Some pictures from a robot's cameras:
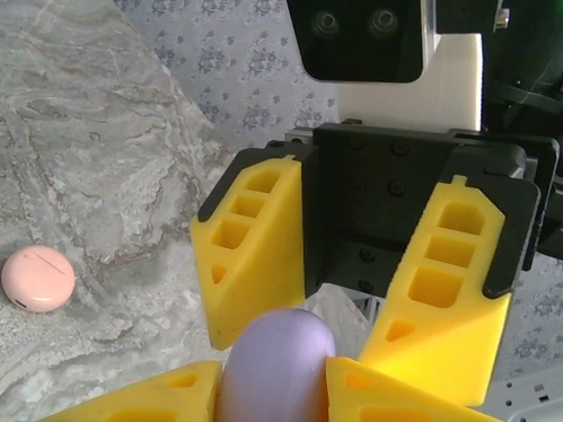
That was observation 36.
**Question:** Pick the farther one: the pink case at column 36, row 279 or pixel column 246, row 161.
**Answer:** The pink case at column 36, row 279

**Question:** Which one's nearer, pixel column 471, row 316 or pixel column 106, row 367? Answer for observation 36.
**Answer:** Pixel column 471, row 316

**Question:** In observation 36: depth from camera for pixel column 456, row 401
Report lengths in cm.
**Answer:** 10.9 centimetres

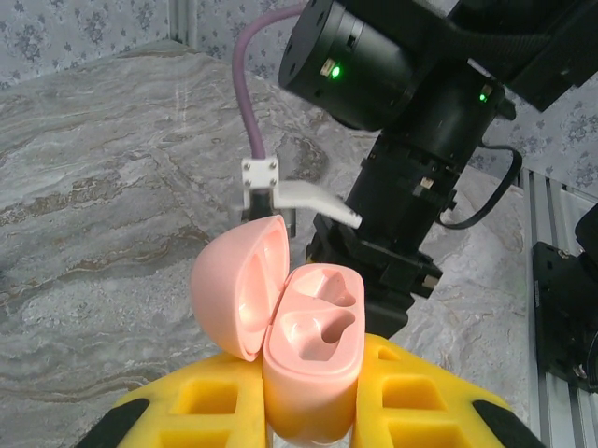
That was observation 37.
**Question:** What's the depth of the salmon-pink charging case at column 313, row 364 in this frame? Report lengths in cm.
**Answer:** 6.8 centimetres

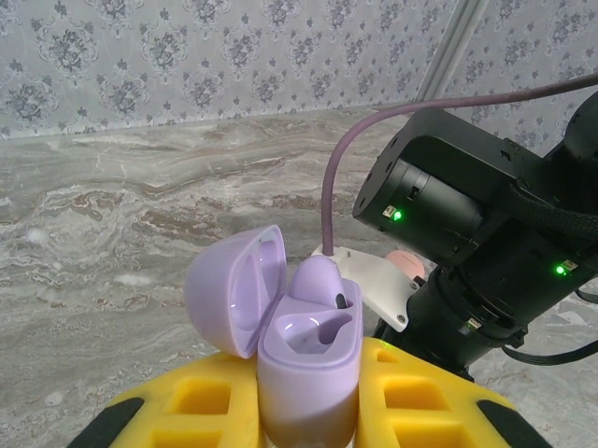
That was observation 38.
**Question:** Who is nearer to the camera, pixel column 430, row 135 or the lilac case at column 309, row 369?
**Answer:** The lilac case at column 309, row 369

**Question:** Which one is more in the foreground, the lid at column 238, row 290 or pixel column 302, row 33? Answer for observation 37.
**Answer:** The lid at column 238, row 290

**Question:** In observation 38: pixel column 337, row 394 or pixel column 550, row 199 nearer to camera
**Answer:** Pixel column 337, row 394

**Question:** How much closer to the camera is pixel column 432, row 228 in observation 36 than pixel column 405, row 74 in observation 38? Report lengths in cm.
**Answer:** 68.6 centimetres

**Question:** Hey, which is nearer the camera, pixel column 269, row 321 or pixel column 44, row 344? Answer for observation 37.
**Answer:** Pixel column 269, row 321

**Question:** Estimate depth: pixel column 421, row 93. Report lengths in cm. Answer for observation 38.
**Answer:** 87.1 centimetres

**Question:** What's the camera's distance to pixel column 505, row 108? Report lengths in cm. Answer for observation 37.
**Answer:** 21.6 centimetres

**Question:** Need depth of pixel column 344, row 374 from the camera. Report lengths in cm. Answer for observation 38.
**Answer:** 6.4 centimetres

